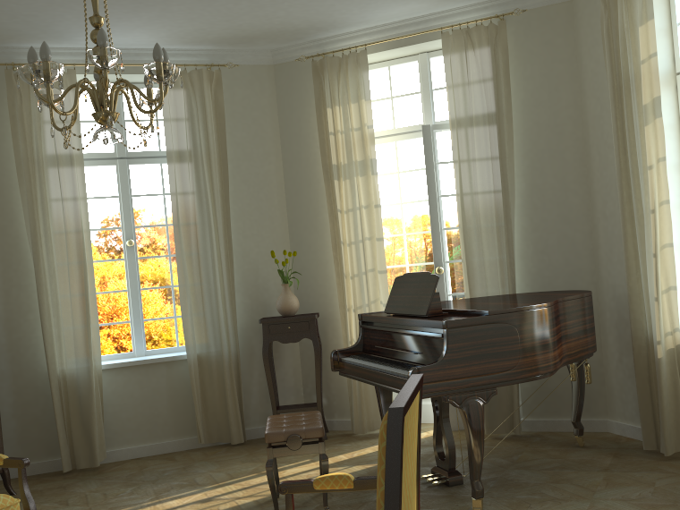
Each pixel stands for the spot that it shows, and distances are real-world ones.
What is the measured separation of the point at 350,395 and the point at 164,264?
214 centimetres

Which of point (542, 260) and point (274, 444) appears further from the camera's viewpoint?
point (542, 260)

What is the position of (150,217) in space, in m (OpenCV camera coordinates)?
(-1.77, -0.35, 7.50)

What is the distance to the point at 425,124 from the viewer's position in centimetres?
725

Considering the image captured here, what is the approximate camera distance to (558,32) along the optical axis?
6.41 meters

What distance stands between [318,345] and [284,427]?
84.8 inches

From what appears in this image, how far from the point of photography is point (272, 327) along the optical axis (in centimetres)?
707

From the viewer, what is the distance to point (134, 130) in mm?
7490

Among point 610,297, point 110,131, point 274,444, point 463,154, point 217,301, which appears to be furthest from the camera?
point 217,301

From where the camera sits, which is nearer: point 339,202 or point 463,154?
point 463,154

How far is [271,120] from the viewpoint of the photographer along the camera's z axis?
7581 millimetres

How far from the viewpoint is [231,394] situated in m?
7.14

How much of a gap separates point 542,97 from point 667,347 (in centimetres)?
232

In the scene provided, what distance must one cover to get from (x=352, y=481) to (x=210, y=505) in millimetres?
2607

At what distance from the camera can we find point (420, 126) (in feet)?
23.9

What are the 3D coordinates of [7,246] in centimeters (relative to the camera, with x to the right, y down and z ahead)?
(-280, -7, 681)

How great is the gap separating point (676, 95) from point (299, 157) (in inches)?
132

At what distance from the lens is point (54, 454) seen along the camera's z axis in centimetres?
684

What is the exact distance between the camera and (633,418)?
600 cm

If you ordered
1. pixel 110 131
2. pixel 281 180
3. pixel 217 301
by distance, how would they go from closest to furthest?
pixel 110 131 → pixel 217 301 → pixel 281 180

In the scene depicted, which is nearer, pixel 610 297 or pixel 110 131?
pixel 110 131

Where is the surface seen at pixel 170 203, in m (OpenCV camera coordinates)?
(-1.60, -0.48, 7.56)

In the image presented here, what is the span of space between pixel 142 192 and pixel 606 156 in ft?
13.6
